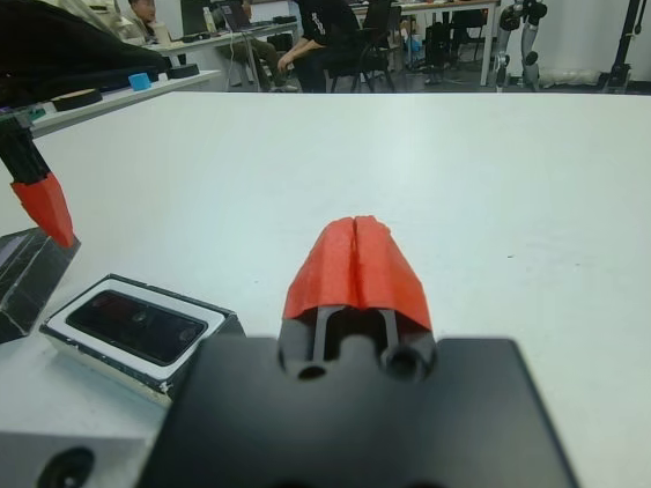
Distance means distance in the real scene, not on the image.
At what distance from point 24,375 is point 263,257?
0.489 ft

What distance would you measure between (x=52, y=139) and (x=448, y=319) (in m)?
0.844

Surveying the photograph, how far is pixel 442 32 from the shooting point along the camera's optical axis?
3399 mm

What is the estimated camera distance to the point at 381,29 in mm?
2778

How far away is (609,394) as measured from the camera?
130 millimetres

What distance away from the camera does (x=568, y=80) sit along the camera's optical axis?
2.596m

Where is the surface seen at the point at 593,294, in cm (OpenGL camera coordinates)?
(14.4, -2.7, -17.4)

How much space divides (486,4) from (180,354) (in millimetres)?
3496

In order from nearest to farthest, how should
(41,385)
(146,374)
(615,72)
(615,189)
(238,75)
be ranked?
(146,374), (41,385), (615,189), (615,72), (238,75)

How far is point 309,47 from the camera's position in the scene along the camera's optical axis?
2690 millimetres

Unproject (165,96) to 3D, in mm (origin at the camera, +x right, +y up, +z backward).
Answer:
(-410, 380, -939)

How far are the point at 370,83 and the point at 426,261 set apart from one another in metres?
3.113

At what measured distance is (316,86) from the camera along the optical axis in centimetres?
285.8

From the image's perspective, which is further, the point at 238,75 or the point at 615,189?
the point at 238,75

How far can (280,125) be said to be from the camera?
0.553 m

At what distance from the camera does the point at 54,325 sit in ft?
0.645

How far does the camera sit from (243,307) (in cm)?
21.5

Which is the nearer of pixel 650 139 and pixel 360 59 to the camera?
pixel 650 139

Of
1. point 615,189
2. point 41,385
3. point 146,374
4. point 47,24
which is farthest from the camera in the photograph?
point 47,24

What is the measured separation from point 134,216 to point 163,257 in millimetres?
98

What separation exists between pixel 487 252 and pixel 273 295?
0.463 feet

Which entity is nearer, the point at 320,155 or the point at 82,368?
the point at 82,368

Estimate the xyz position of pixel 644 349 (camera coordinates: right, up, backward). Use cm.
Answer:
(14.4, -4.8, -14.2)
